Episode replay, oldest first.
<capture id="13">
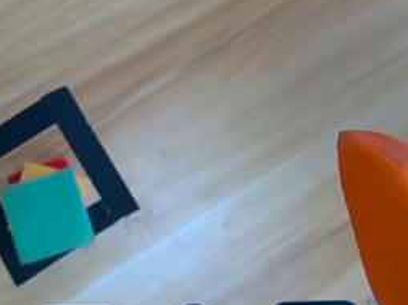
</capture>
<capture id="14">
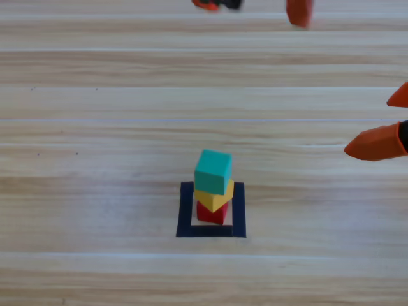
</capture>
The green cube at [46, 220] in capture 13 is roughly 40 millimeters across.
